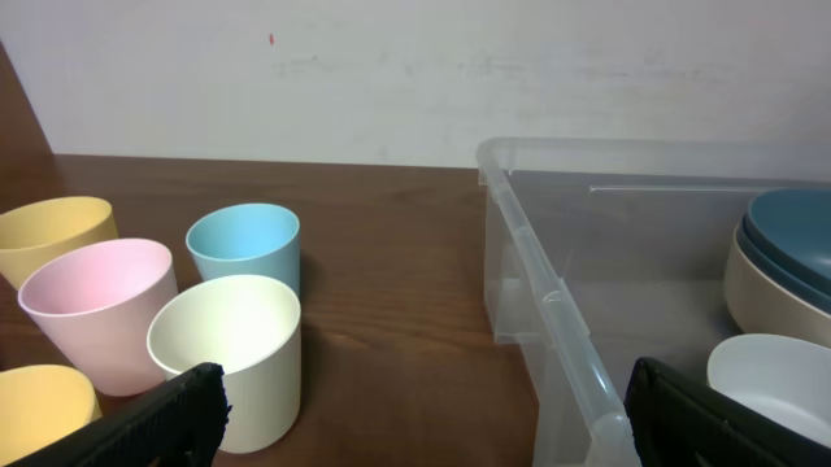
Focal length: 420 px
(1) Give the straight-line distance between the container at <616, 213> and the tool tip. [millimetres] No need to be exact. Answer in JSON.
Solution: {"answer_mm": 307}
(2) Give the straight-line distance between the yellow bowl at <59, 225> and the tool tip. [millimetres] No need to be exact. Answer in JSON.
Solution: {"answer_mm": 367}
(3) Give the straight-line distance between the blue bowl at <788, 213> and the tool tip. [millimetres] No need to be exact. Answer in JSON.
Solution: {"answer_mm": 402}
